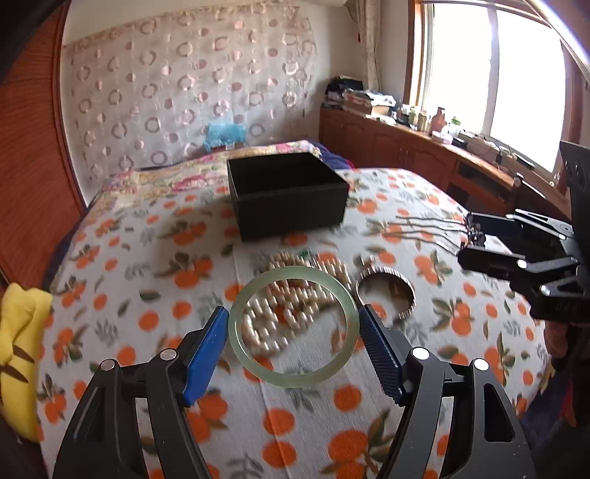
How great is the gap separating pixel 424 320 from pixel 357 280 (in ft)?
0.259

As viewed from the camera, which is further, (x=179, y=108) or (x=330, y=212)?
(x=179, y=108)

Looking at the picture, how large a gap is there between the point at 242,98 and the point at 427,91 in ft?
5.504

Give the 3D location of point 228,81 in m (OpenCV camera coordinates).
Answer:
(-0.580, -1.485, 1.516)

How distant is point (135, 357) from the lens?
139 mm

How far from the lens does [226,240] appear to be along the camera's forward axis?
0.252 m

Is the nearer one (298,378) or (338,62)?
(298,378)

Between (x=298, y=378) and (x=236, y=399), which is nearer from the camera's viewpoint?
(x=298, y=378)

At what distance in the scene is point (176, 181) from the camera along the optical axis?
104.4 cm

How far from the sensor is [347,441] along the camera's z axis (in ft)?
0.354

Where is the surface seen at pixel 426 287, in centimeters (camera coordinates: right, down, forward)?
(14.0, 3.9, 21.1)

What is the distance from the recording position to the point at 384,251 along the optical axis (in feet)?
0.822

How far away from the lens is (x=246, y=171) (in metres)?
0.313

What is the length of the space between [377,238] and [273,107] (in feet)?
6.742

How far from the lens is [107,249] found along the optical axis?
0.231 meters

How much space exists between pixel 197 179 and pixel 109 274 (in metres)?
0.982

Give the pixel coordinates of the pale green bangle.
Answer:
(292, 326)

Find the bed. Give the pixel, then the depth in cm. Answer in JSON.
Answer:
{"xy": [129, 295], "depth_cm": 18.4}

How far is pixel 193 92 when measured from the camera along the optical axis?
4.737ft

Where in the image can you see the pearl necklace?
(295, 306)
